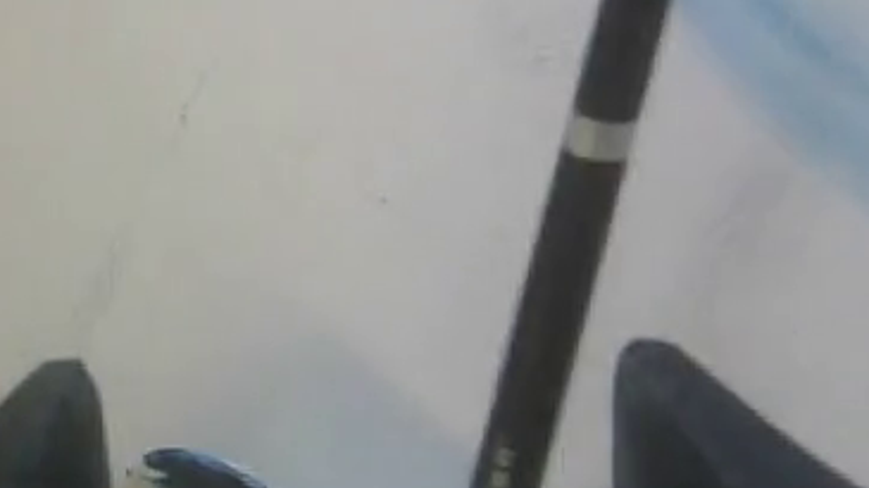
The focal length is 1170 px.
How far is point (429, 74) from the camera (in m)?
0.220
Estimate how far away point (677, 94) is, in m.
0.191
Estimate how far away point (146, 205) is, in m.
0.270
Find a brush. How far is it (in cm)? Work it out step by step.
Pixel: (598, 136)
Opposite edges: (546, 209), (611, 226)
Size in the image = sqrt((611 - 546)**2 + (226 - 209)**2) = 67 px
Real size ~ 1.1 cm
Distance = focal length * real size / size in the image = 1170 * 1.1 / 67 = 19.2 cm
